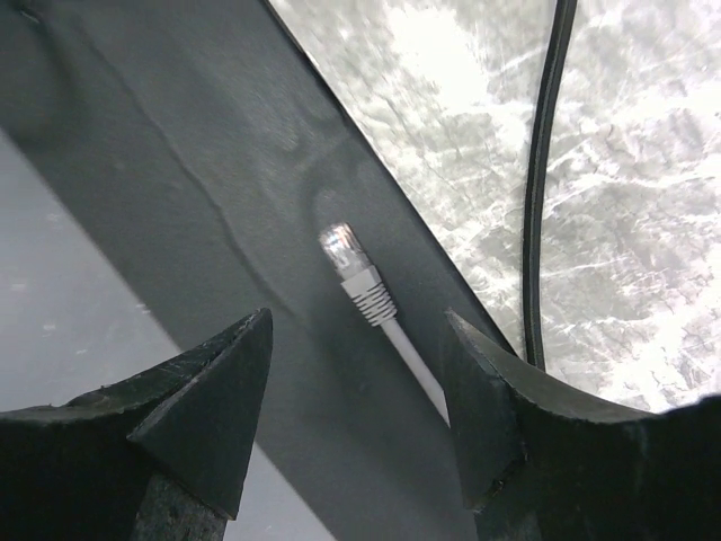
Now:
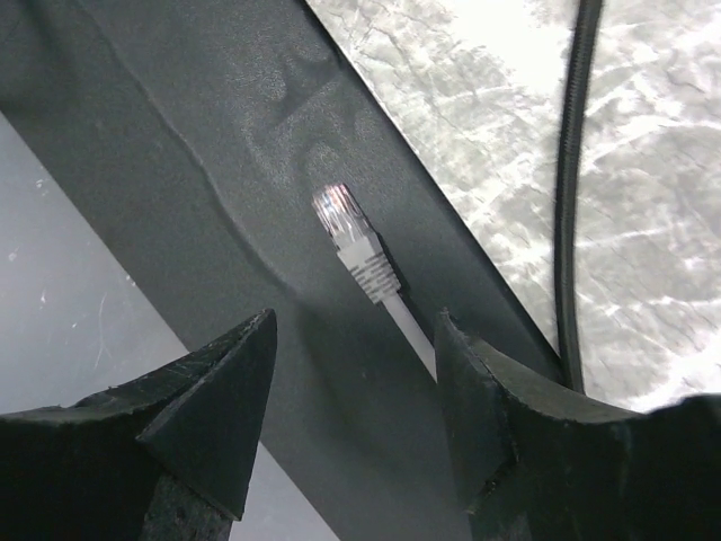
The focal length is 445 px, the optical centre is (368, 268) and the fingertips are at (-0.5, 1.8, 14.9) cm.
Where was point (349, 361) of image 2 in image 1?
[349, 378]
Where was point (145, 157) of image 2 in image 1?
[164, 196]
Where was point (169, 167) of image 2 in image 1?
[186, 206]
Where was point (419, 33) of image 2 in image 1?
[413, 100]
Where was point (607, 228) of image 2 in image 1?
[564, 261]
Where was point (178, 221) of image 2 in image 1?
[192, 254]
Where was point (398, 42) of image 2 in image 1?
[395, 106]
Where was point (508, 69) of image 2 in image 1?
[485, 133]
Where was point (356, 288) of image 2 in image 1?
[357, 313]
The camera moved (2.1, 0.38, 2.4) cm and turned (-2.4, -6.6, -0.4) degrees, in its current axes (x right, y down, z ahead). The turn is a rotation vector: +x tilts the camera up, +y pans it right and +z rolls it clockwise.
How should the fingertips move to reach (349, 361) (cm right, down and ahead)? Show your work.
Match in image 1: (349, 378)
Lens distortion: small
Without the rotation = (349, 378) rotated by (2.4, 6.6, 0.4) degrees = (400, 359)
Disparity in x = 400 - 349 = 51 px
Pixels from centre = 400 - 368 = 32 px
Depth = (focal length · move right - pixels from centre · move ahead) / disparity = (445 · 2.1 - 32 · 2.4) / 51 = (934.5 - 76.8) / 51 = 857.7 / 51 = 16.8 cm
Right of the camera = (x - centre x) · depth / focal length = (349 - 368) · 16.8 / 445 = -0.7 cm
Down from the camera = (y - centre y) · depth / focal length = (361 - 268) · 16.8 / 445 = 3.5 cm
From the fingertips = (right, down, depth) - fingertips = (-0.7, 3.5, 16.8) - (-0.5, 1.8, 14.9) = (-0.2, 1.7, 1.9) cm
Between the fingers? no
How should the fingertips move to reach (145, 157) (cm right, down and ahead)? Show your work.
Match in image 1: (164, 196)
Lens distortion: small
Without the rotation = (164, 196) rotated by (2.4, 6.6, 0.4) degrees = (222, 179)
Disparity in x = 222 - 145 = 77 px
Pixels from centre = 222 - 368 = -146 px
Depth = (focal length · move right - pixels from centre · move ahead) / disparity = (445 · 2.1 - (-146) · 2.4) / 77 = (934.5 - (-350.4)) / 77 = 1284.9 / 77 = 16.7 cm
Right of the camera = (x - centre x) · depth / focal length = (145 - 368) · 16.7 / 445 = -8.4 cm
Down from the camera = (y - centre y) · depth / focal length = (157 - 268) · 16.7 / 445 = -4.2 cm
From the fingertips = (right, down, depth) - fingertips = (-8.4, -4.2, 16.7) - (-0.5, 1.8, 14.9) = (-7.9, -6.0, 1.8) cm
Between the fingers? no
